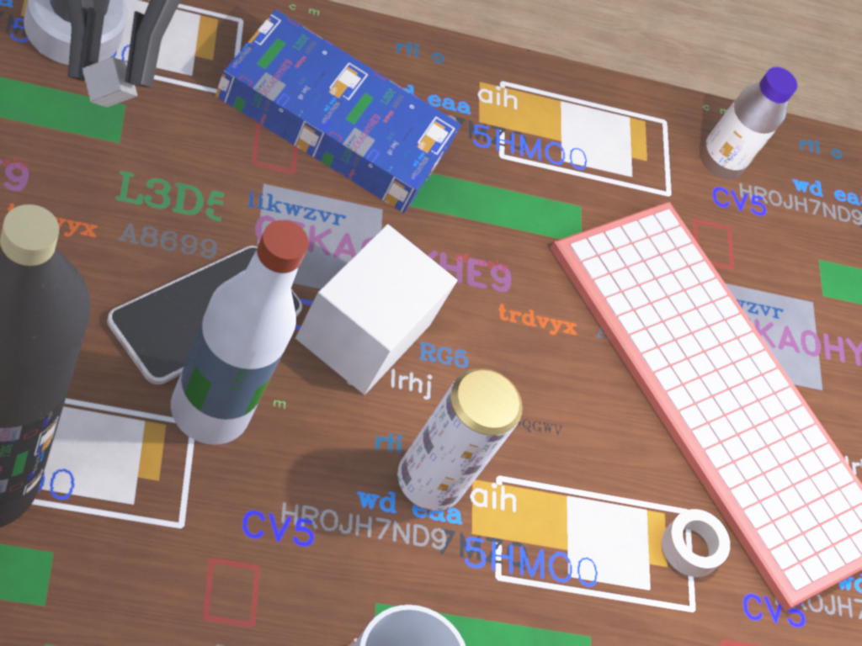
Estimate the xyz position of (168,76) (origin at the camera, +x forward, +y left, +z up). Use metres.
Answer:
(1.427, 0.218, 0.205)

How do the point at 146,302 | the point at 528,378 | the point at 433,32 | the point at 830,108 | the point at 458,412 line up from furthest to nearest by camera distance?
the point at 830,108 → the point at 433,32 → the point at 528,378 → the point at 146,302 → the point at 458,412

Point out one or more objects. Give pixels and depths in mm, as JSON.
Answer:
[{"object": "bottle", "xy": [34, 349], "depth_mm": 984}]

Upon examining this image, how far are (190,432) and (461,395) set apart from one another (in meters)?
0.21

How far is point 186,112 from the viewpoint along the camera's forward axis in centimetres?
141.4

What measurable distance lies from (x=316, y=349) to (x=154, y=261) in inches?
5.62

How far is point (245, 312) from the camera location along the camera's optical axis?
3.720ft

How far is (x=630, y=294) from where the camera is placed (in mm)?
1440

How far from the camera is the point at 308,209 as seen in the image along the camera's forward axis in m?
1.40

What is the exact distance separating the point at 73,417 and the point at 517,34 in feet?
5.66

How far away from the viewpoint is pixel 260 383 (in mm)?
1200

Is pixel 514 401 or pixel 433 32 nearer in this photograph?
pixel 514 401

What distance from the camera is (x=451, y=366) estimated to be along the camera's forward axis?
136.7 cm

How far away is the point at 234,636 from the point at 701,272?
1.755 ft

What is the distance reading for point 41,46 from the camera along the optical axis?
1388 millimetres

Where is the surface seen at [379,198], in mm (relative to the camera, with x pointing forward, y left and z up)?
(1430, 43, 104)

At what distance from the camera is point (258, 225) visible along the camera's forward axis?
1378 mm

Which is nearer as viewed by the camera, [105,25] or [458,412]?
[458,412]
